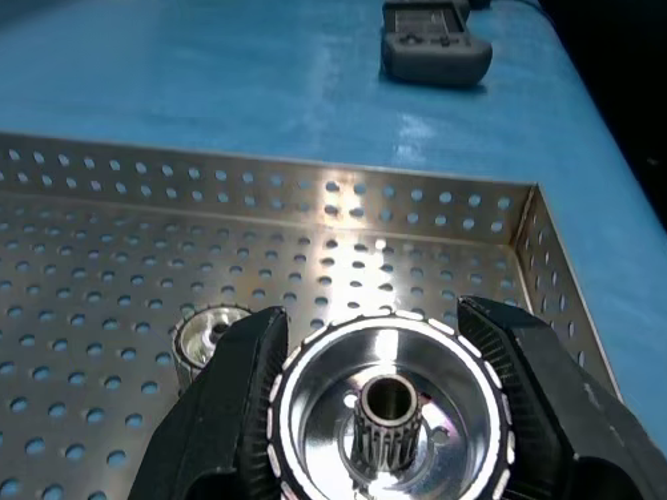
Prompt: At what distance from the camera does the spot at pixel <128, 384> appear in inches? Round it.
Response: 8 inches

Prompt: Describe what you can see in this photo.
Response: Two dark gripper fingers hold a shiny, round metal part with a toothed rim and a splined hollow shaft in its centre. Below it is a metal tray full of holes, with another metal part partly hidden behind the left finger. The tray sits on a blue surface, and a dark grey device with a screen lies further back.

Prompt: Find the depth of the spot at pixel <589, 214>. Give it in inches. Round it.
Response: 12 inches

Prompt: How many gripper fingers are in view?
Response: There are two gripper fingers in view.

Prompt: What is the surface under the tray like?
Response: A blue, slightly shiny surface

